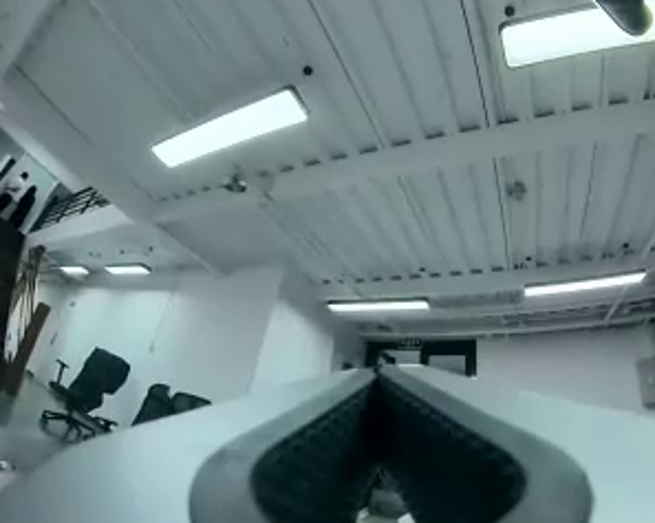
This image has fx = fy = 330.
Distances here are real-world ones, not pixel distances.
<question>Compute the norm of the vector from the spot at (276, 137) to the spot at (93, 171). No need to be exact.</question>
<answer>Looks like 1.82 meters.</answer>
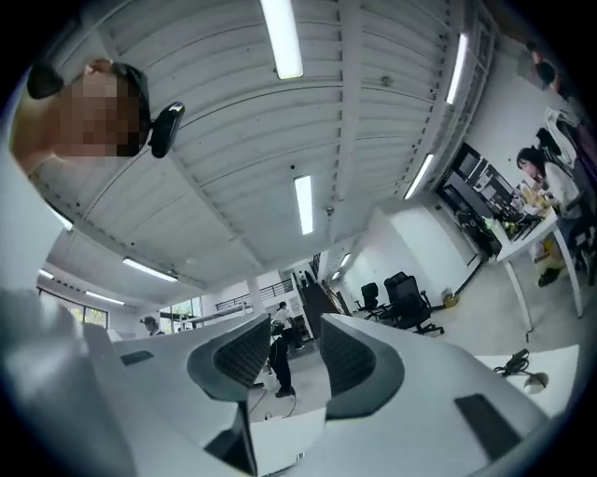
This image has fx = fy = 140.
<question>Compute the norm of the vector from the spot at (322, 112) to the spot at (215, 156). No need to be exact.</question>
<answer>Looks like 1.26 meters.</answer>
